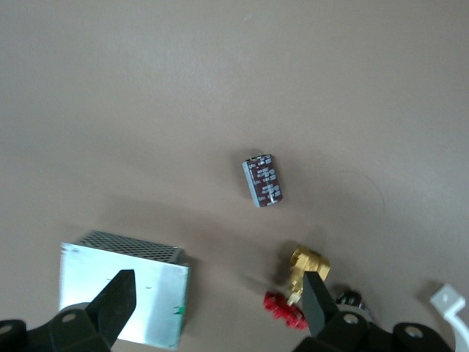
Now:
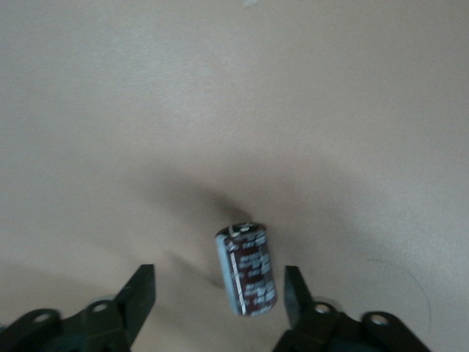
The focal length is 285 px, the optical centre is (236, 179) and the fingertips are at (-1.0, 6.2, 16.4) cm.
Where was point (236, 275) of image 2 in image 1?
[255, 182]
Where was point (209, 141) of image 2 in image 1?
[232, 107]
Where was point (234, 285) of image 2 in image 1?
[255, 189]
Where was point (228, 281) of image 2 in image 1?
[252, 188]
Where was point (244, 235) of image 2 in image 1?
[258, 158]
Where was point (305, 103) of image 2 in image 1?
[289, 75]
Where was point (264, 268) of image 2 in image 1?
[272, 177]
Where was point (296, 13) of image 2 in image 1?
[278, 20]
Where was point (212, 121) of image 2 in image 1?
[232, 94]
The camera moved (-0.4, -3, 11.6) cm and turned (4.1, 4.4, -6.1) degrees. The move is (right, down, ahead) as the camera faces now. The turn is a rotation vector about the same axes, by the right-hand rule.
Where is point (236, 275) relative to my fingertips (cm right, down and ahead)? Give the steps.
Match in image 1: (255, 182)
Lens distortion: small
With the camera's turn undone = (255, 182) rotated by (-4.1, -4.4, 6.1) degrees = (232, 203)
Shift in y = 203 - 275 = -72 px
Pixels from centre = 203 - 179 = 24 px
Depth = (focal length · move down - pixels from centre · move ahead) / shift = (285 · (-3) - 24 · 11.6) / (-72) = (-855 - 278.4) / (-72) = -1133.4 / (-72) = 15.7 cm
Right of the camera = (x - centre x) · depth / focal length = (236 - 236) · 15.7 / 285 = 0.0 cm
Down from the camera = (y - centre y) · depth / focal length = (275 - 179) · 15.7 / 285 = 5.3 cm
From the fingertips = (right, down, depth) - fingertips = (0.0, 5.3, 15.7) - (-1.0, 6.2, 16.4) = (1.0, -0.9, -0.7) cm
Would the fingertips close on that exact spot? yes
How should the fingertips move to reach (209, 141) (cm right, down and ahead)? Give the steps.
Match in image 1: (232, 107)
Lens distortion: small
With the camera's turn undone = (232, 107) rotated by (-4.1, -4.4, 6.1) degrees = (217, 127)
Shift in y = 127 - 141 = -14 px
Pixels from centre = 127 - 179 = -52 px
Depth = (focal length · move down - pixels from centre · move ahead) / shift = (285 · (-3) - (-52) · 11.6) / (-14) = (-855 - (-603.2)) / (-14) = -251.8 / (-14) = 18.0 cm
Right of the camera = (x - centre x) · depth / focal length = (209 - 236) · 18.0 / 285 = -1.7 cm
Down from the camera = (y - centre y) · depth / focal length = (141 - 179) · 18.0 / 285 = -2.4 cm
From the fingertips = (right, down, depth) - fingertips = (-1.7, -2.4, 18.0) - (-1.0, 6.2, 16.4) = (-0.7, -8.6, 1.6) cm
Would the fingertips close on that exact spot? no
